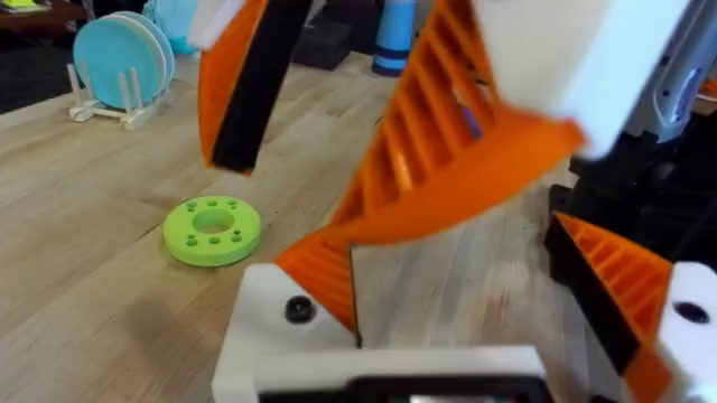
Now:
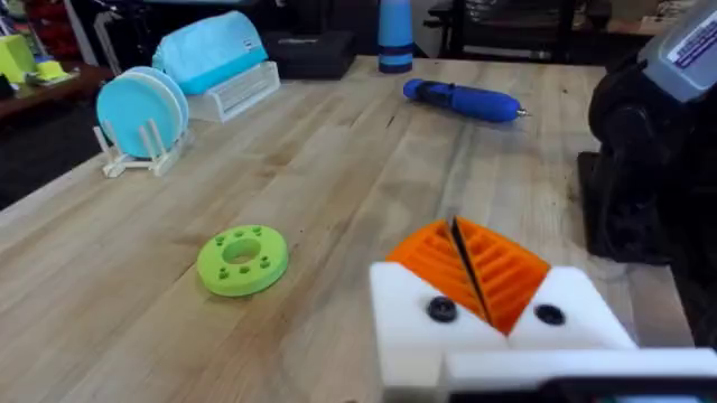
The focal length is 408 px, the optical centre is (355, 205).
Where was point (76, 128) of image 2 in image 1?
[35, 66]
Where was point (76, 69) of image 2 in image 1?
[48, 3]
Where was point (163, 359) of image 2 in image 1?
[113, 319]
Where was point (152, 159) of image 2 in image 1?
[127, 111]
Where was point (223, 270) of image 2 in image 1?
[191, 237]
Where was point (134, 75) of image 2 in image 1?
[123, 19]
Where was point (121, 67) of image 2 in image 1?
[97, 10]
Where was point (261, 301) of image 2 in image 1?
[227, 275]
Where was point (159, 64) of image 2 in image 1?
[150, 13]
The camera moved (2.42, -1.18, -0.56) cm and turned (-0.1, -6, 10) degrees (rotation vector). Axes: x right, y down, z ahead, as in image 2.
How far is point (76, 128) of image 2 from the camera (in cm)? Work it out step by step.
In image 1: (35, 66)
Lens distortion: small
Corrected for the turn = (35, 66) rotated by (0.1, 6, -10) degrees = (81, 125)
Shift in x = 81 - 76 = 5 px, too small to triangulate
Estimated depth ≈ 297.8 cm
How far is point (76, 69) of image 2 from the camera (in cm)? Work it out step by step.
In image 1: (48, 3)
Lens distortion: small
Corrected for the turn = (48, 3) rotated by (0.1, 6, -10) degrees = (83, 66)
Shift in x = 83 - 76 = 7 px, too small to triangulate
Estimated depth ≈ 142.4 cm
